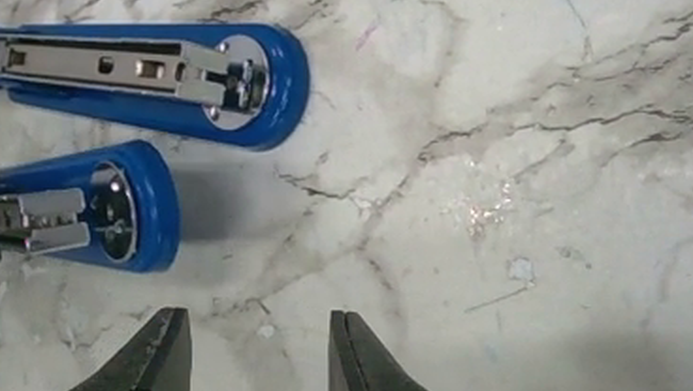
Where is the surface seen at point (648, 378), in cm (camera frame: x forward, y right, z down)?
(17.3, 6.3, 3.8)

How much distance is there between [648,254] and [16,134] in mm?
258

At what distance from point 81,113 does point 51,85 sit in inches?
0.60

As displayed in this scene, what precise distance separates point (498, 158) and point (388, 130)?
3.3 cm

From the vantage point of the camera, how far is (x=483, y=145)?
200mm

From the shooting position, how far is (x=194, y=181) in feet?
0.86

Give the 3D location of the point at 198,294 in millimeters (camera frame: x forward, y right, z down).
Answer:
(260, -48, 32)

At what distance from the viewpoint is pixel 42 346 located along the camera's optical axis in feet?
1.03

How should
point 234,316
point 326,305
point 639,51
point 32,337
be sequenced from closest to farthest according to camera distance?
point 639,51 → point 326,305 → point 234,316 → point 32,337

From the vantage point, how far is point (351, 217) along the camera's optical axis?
0.22m

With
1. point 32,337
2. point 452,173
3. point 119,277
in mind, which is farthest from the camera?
point 32,337

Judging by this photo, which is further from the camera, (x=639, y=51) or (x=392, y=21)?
(x=392, y=21)

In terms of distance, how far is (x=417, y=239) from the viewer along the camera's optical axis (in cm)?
21.0

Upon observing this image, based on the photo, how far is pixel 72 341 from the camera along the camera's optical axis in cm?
30.1

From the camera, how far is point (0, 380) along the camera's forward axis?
0.33 m

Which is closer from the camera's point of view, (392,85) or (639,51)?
(639,51)

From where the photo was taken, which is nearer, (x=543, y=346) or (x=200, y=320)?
(x=543, y=346)

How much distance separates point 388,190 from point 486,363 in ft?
0.17

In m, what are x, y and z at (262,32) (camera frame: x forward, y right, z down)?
(0.238, -0.025, -0.047)

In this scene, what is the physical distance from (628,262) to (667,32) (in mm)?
49

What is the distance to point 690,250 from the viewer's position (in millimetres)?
170

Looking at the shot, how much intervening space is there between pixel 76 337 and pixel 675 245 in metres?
0.22

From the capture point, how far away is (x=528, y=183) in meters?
0.19
